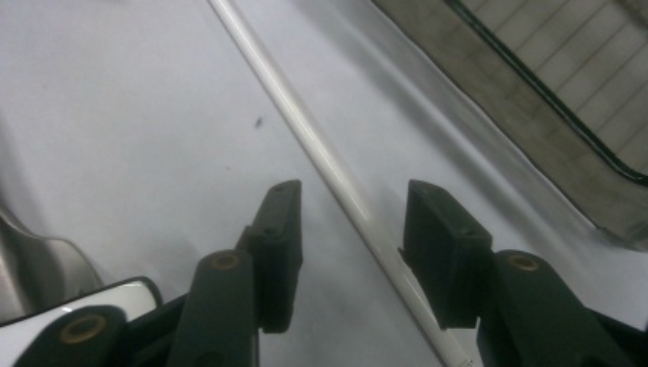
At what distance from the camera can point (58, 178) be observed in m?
0.120

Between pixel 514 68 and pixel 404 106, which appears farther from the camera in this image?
pixel 404 106

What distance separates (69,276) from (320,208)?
0.091 meters

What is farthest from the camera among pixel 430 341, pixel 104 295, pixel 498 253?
pixel 430 341

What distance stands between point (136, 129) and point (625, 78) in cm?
18.0

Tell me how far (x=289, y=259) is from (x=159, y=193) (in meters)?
0.071

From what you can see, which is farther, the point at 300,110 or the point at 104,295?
the point at 300,110

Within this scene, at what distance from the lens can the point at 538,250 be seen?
4.68 inches

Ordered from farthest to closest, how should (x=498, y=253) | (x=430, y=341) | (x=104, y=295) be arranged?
1. (x=430, y=341)
2. (x=104, y=295)
3. (x=498, y=253)

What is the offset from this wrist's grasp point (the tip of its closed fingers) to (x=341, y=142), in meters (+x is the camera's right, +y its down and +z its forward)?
(-0.002, -0.023, 0.008)

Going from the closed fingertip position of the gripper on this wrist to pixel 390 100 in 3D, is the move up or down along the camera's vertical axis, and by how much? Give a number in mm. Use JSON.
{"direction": "up", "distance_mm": 39}

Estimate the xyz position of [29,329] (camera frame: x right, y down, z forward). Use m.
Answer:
(-0.084, 0.041, 0.095)

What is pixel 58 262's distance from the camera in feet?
0.379

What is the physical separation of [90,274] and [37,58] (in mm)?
81

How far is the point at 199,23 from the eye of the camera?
0.122 metres

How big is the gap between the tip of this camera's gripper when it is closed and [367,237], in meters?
0.014

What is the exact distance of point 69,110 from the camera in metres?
0.121

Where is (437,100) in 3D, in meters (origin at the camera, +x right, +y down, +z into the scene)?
(0.042, -0.031, 0.120)

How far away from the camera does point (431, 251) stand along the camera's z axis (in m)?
0.081

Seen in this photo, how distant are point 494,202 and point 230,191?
0.314ft

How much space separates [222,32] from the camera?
0.122 m

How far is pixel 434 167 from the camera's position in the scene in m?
0.120

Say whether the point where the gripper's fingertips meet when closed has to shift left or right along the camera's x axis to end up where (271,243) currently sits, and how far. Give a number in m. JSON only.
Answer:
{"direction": "left", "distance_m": 0.020}

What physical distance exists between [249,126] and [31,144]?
0.080 m

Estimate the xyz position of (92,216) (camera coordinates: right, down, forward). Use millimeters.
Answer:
(-84, 11, 120)

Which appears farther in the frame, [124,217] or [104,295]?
[124,217]

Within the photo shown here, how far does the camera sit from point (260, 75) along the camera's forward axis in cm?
12.1
